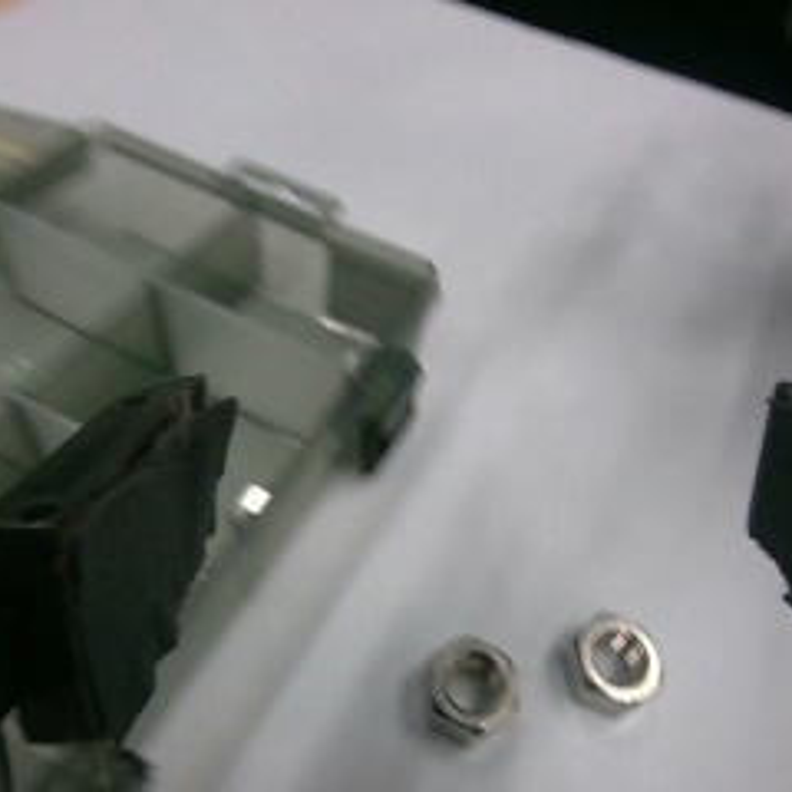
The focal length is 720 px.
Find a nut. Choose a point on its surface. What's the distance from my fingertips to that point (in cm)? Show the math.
Where the fingertips would meet: pixel (480, 444), depth ≈ 11.4 cm
Nut: pixel (473, 694), depth ≈ 17.3 cm
Ahead = object depth - fingertip depth = 17.3 - 11.4 = 5.9 cm
Right of the fingertips ≈ 0.3 cm
Down from the fingertips ≈ 6.5 cm
Straight-line distance = √(ahead² + right² + down²) = √(5.9² + 0.3² + 6.5²) = 8.8 cm
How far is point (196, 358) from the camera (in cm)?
21.0
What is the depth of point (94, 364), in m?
0.189
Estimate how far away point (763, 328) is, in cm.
27.5
